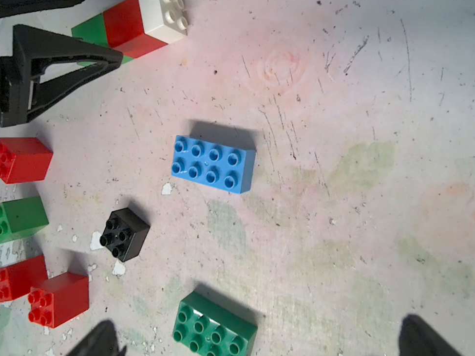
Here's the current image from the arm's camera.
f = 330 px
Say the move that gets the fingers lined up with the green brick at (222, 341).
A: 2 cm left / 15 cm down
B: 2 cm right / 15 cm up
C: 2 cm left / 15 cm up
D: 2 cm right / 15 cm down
A
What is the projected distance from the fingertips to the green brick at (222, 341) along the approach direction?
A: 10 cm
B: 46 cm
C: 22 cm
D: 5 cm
A
